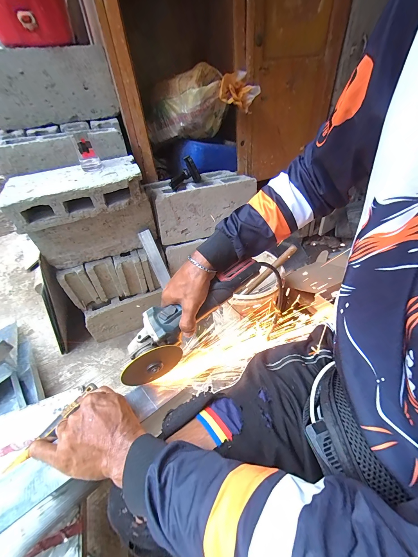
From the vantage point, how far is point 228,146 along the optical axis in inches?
41.73

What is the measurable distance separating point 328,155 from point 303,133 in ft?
3.432

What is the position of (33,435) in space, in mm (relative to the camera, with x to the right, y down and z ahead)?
(-402, 361, 539)

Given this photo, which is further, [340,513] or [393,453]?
[393,453]

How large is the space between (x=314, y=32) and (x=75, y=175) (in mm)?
1085

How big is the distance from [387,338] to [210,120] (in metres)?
1.007

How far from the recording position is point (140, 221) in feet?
2.844

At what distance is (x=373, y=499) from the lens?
0.143m

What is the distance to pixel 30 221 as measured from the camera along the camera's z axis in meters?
0.677

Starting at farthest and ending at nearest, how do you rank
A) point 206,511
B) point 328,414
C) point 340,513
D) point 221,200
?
1. point 221,200
2. point 328,414
3. point 206,511
4. point 340,513

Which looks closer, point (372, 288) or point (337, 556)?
point (337, 556)

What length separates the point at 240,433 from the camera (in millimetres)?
309

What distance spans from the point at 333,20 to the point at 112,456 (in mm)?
1512

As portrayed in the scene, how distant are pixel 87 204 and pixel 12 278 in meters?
1.172

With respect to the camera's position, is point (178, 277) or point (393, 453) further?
point (178, 277)

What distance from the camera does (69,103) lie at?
2.640ft

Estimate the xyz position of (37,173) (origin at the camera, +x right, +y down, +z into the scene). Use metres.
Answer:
(-0.538, -0.328, 0.736)

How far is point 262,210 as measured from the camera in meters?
0.362

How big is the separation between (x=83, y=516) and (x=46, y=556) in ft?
0.212

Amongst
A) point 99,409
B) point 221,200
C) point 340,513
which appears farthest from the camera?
point 221,200

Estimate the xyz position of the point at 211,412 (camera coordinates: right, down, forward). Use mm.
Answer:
(4, 196, 344)

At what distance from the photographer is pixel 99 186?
67.9 cm

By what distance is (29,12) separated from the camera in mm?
626
